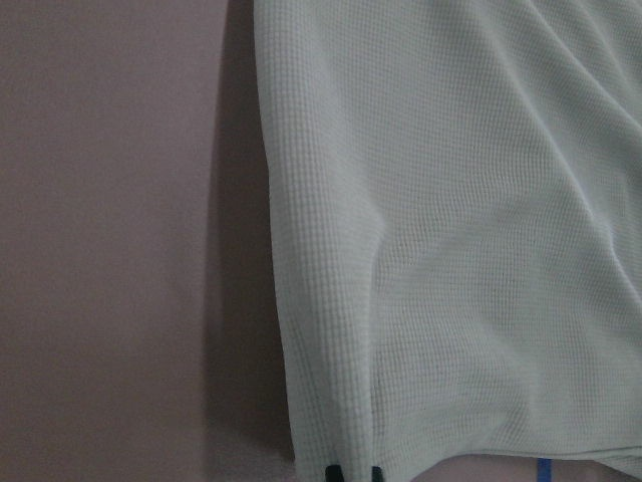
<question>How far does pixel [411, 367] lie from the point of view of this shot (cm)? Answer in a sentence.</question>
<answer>In this image, the depth of pixel [411, 367] is roughly 18.3 centimeters.</answer>
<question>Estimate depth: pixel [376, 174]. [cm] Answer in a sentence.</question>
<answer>Pixel [376, 174] appears at a camera distance of 19.3 centimeters.</answer>
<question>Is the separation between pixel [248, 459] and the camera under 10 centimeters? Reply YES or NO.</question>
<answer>NO</answer>
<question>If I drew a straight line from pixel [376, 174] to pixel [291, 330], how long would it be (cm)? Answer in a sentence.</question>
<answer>Pixel [376, 174] and pixel [291, 330] are 7.7 centimeters apart.</answer>
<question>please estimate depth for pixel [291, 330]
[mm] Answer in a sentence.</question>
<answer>The camera sees pixel [291, 330] at a depth of 153 millimeters.</answer>
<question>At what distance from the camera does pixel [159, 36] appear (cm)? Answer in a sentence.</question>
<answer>Pixel [159, 36] lies at roughly 16.3 centimeters from the camera.</answer>
